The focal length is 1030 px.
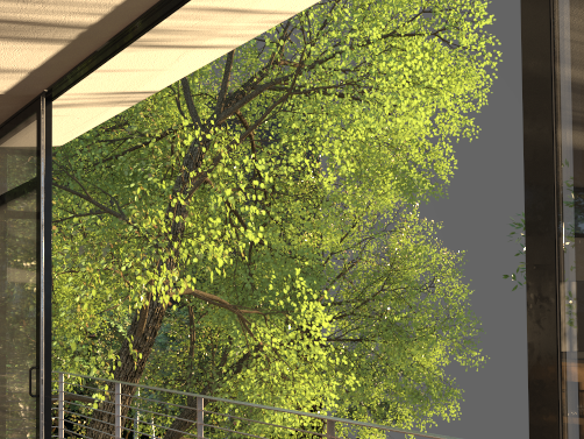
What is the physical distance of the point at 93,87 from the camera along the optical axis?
582 centimetres

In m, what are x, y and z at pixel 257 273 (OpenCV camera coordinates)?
(-0.50, 0.79, 15.11)

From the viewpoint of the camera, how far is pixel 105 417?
10.6 metres

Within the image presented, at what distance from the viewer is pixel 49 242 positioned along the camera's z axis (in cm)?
576

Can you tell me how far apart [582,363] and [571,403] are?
0.27 feet

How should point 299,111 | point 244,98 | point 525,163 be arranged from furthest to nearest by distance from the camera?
point 244,98
point 299,111
point 525,163

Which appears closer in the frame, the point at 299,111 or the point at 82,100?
the point at 82,100

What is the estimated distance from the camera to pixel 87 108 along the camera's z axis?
21.6 ft

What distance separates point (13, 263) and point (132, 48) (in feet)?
6.52

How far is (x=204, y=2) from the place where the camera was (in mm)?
4197

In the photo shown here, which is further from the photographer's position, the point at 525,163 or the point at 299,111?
the point at 299,111

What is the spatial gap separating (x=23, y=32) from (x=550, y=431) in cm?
300

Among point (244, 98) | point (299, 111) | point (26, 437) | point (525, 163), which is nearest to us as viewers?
point (525, 163)

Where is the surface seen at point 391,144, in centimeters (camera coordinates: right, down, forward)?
(155, -115, 1598)

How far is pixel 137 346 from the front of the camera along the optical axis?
36.1ft

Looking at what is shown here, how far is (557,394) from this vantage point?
1967 mm

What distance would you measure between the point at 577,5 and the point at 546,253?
0.48 m

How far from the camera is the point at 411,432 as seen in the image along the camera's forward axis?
13.9 feet

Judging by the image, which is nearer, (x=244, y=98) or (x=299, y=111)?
(x=299, y=111)

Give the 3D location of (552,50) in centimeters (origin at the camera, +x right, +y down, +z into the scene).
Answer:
(51, -33, 203)

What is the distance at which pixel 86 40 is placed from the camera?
4551 millimetres

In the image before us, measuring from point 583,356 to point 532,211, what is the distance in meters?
0.31

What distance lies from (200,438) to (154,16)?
3.02 meters
